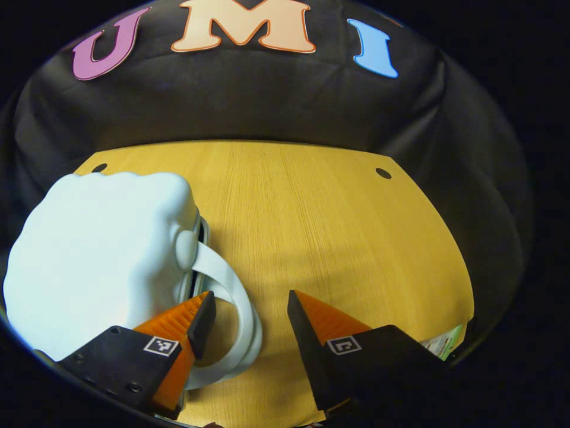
<question>Tell me how far into the scene point [120, 156] sits, measured from the camera. Measure in cm. Answer in a sentence.</question>
<answer>The z-distance from the camera to point [120, 156] is 38 centimetres.</answer>
<question>For this image, determine the depth of point [352, 303]. Measure in cm. Answer in a sentence.</question>
<answer>Point [352, 303] lies at roughly 22 centimetres from the camera.</answer>
<question>What's the z-distance of point [274, 294] from the camera? Measure in cm. Answer in a sentence.</question>
<answer>From the lens, point [274, 294] is about 22 centimetres away.</answer>
<question>Which would the camera see as farther away: point [320, 98] or point [192, 310]? Answer in a sentence.</question>
<answer>Seen from the camera, of point [320, 98] and point [192, 310] the further one is point [320, 98].</answer>
